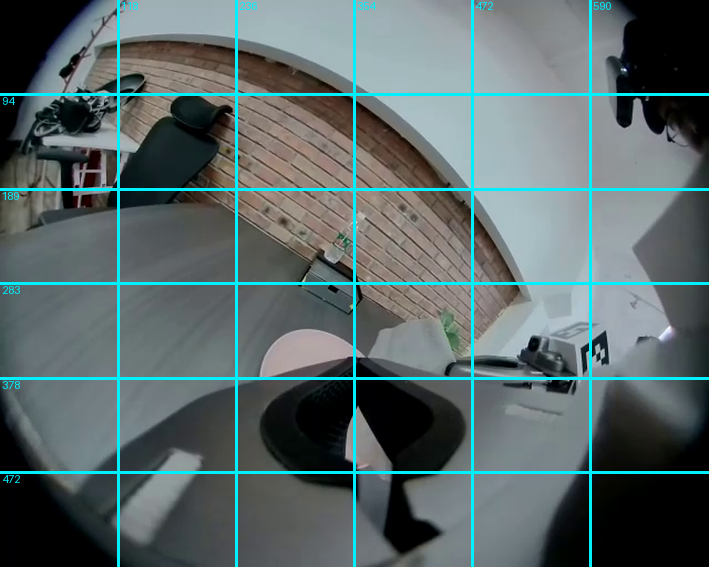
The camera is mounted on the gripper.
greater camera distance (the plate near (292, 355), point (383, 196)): point (383, 196)
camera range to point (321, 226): 69.4 cm
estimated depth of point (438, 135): 47.7 cm
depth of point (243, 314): 27.9 cm
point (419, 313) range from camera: 93.1 cm
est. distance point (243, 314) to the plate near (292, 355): 12.3 cm
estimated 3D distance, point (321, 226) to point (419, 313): 71.3 cm
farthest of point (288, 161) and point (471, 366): point (288, 161)
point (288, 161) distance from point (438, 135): 59.9 cm
